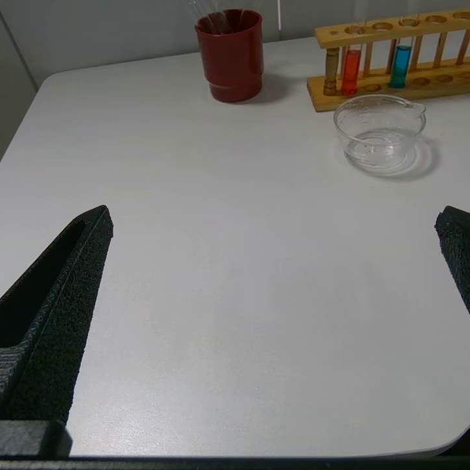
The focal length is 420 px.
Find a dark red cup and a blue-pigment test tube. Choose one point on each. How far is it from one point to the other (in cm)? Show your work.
Dark red cup: at (231, 51), depth ≈ 49.2 cm
Blue-pigment test tube: at (402, 49), depth ≈ 46.8 cm
Gap in the image plane ≈ 19.2 cm
Depth gap = 49.2 - 46.8 = 2.4 cm
Distance = sqrt(gap in the image plane^2 + depth gap^2) = sqrt(19.2^2 + 2.4^2) = 19.3 cm
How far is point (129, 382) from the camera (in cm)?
29.6
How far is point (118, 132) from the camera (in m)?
0.526
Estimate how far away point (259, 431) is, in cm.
26.3
